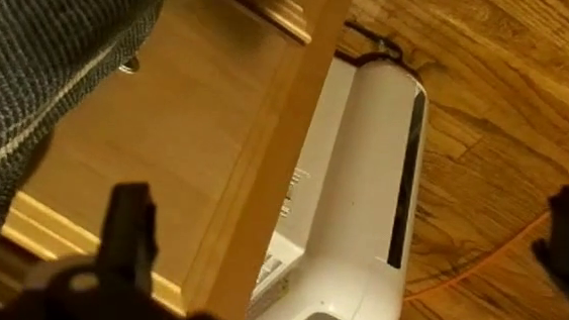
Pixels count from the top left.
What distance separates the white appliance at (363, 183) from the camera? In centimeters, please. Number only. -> 88.8
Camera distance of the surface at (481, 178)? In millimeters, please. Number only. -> 1237
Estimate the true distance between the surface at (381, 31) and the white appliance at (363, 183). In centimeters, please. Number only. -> 30.8
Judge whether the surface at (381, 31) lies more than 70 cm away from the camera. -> Yes.
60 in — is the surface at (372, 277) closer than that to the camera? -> Yes.
